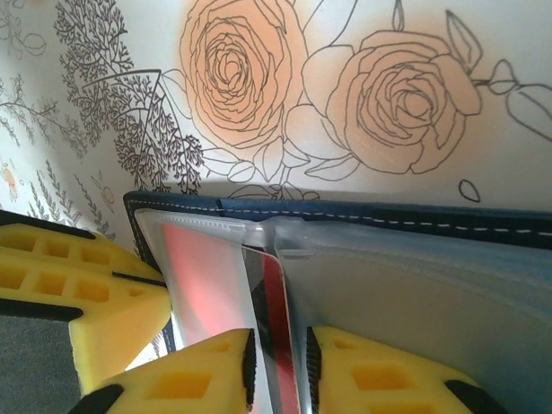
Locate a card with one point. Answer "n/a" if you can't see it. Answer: column 275, row 291
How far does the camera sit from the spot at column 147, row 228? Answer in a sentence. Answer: Relative to the camera, the spot at column 147, row 228 sits at a depth of 12.8 cm.
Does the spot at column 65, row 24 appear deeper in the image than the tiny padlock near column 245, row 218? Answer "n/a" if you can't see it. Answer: n/a
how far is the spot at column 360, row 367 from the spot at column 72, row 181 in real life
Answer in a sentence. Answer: Measured point to point, the spot at column 72, row 181 and the spot at column 360, row 367 are 15.6 cm apart.
